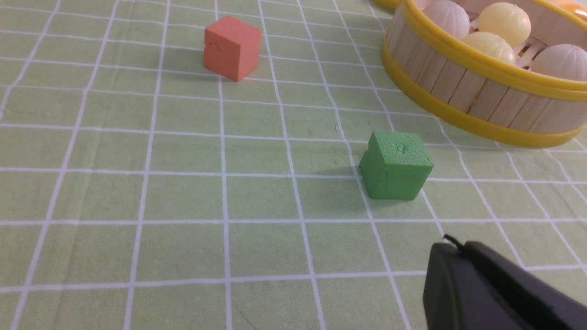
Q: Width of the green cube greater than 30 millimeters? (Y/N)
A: Y
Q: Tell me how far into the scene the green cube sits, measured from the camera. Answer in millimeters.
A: 265
